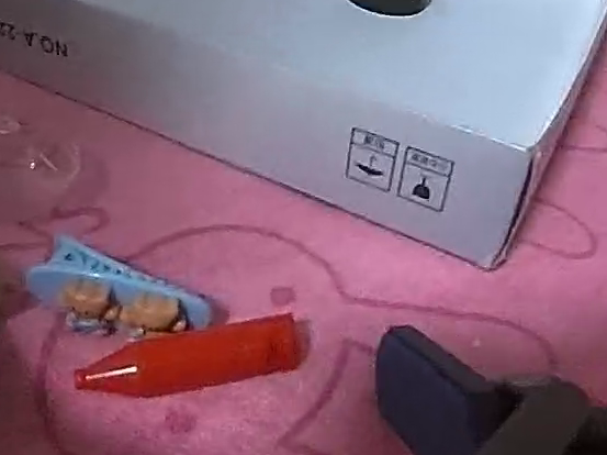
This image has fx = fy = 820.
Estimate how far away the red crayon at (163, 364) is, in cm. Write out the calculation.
Actual size ≈ 4.6 cm
Opposite edges: (75, 380), (299, 340)
Apparent size = sqrt((299 - 75)^2 + (380 - 340)^2) = 228 px
Depth = focal length * actual size / apparent size = 820 * 4.6 / 228 = 16.5 cm
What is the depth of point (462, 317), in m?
0.179
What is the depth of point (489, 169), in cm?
17.6
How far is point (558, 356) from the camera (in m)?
0.168
